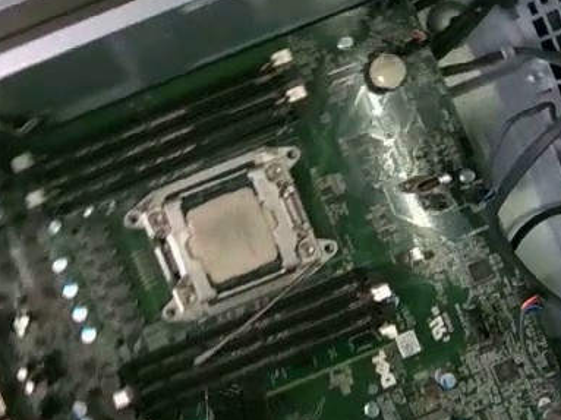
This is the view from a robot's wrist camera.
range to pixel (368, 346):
333 mm.
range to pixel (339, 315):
327 mm.
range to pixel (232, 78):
316 mm.
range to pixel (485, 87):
355 mm.
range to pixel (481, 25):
356 mm.
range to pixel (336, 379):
333 mm.
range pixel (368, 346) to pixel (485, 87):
165 mm.
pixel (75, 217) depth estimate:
308 mm.
